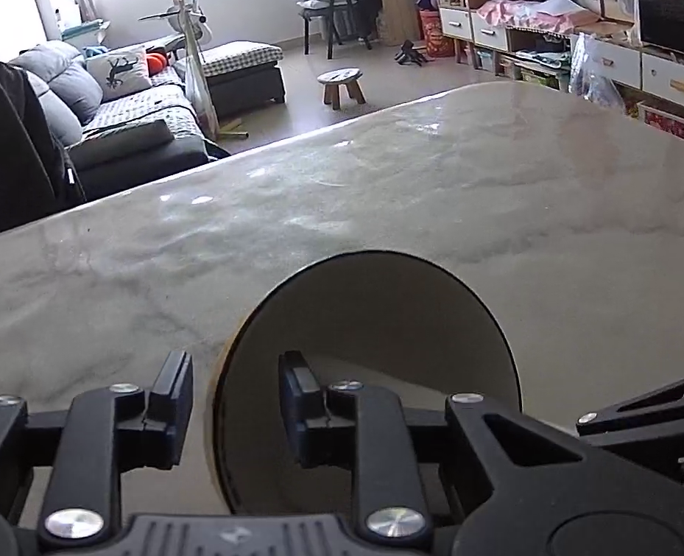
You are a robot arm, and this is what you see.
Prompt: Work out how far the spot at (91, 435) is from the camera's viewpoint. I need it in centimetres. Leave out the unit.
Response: 8

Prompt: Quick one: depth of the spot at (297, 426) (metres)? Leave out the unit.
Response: 0.10

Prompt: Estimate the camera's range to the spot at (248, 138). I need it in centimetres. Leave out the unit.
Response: 288

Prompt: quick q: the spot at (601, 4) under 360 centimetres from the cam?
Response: Yes.

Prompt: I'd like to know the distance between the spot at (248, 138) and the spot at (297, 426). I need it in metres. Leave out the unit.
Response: 2.93

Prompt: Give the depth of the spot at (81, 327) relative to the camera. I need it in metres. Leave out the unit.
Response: 0.36

